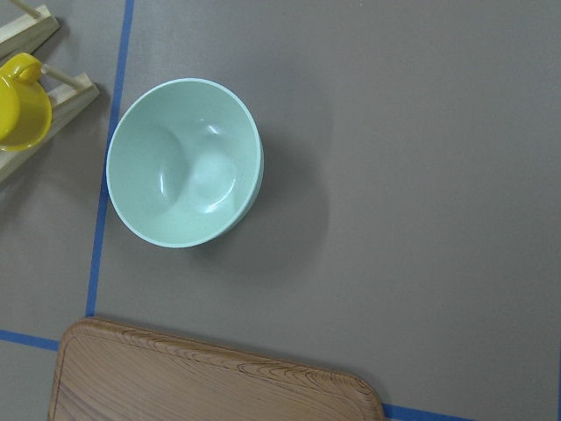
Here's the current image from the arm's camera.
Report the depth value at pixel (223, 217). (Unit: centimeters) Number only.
35
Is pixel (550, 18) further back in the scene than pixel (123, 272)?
Nope
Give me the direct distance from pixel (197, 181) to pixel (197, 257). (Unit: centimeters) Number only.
7
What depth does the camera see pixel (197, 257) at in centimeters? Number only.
37
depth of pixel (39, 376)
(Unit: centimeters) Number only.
40
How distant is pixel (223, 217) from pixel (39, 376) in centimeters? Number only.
25
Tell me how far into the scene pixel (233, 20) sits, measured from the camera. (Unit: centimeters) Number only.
39
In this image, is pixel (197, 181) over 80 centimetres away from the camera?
Nope
